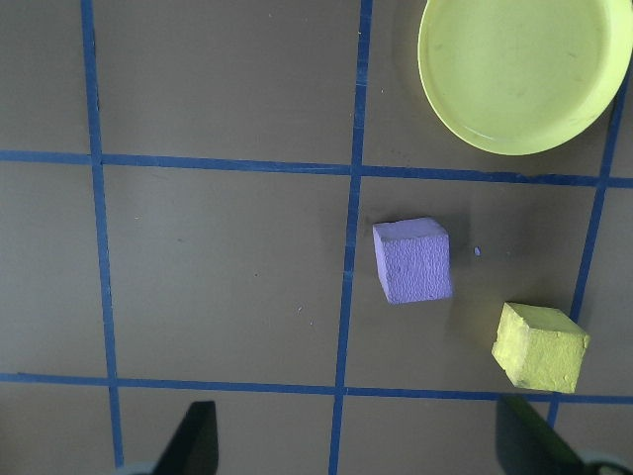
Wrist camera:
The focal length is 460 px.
Prompt: Give me the range from the camera to the purple block. (Unit: millimetres)
Response: 393

Prompt: Range to the yellow plate (millimetres)?
Response: 412

Prompt: Does the purple block measure less than 30 mm from side to side?
Response: Nope

